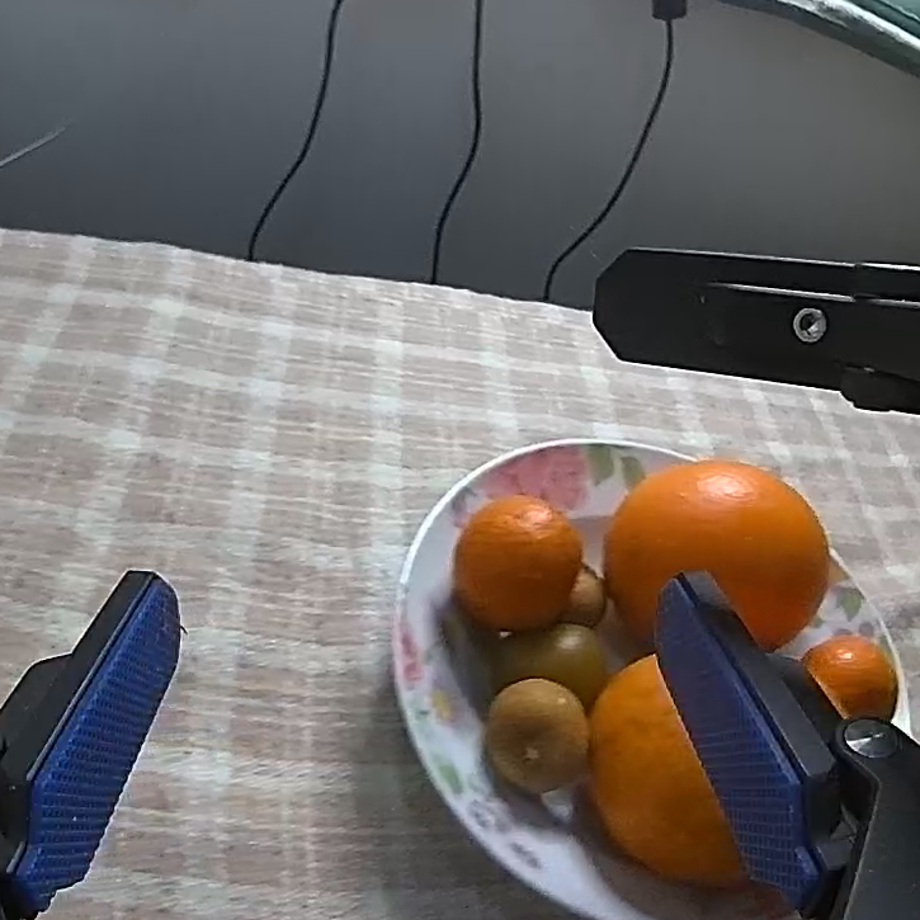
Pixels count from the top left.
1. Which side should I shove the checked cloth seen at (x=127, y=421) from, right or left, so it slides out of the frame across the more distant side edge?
Left.
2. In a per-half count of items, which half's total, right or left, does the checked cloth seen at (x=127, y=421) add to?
Left.
